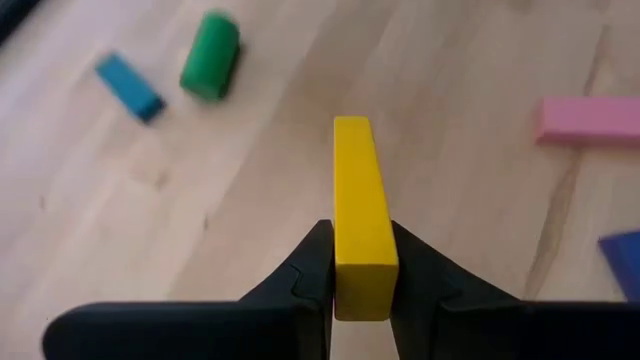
1. The spot at (347, 135) nearer to the lens than the spot at (156, 41)?
(1) Yes (2) No
1
2. I need to know: is the spot at (168, 26) over 0.13 m from the camera?
(1) No (2) Yes
2
3. Estimate how far the spot at (335, 63) lies from the spot at (347, 135) in the physical scene.
(1) 0.205 m (2) 0.144 m
2
4. camera-to-spot at (65, 179) minus camera-to-spot at (451, 290)?
(1) 0.384 m (2) 0.186 m (3) 1.623 m (4) 0.789 m
2
5. Which of these two is further from the camera: the spot at (551, 104), the spot at (335, 63)?
(1) the spot at (551, 104) (2) the spot at (335, 63)
2
